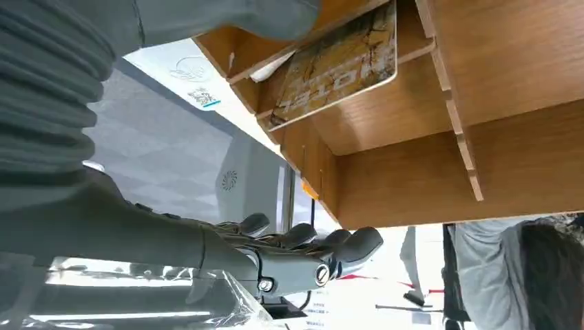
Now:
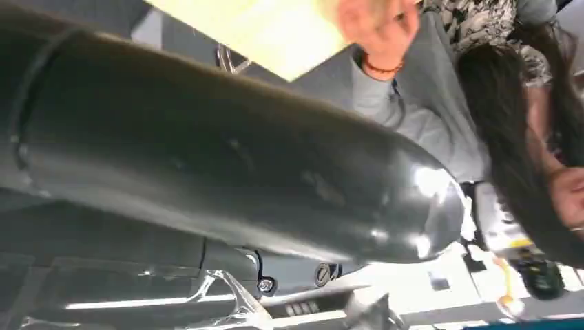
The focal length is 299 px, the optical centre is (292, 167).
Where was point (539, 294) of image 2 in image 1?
out of view
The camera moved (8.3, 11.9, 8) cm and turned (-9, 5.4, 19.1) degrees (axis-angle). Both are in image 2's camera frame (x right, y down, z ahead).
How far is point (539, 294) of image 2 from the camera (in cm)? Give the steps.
Same point in image 1: out of view, so can't triangulate
Depth by eye: about 147.9 cm
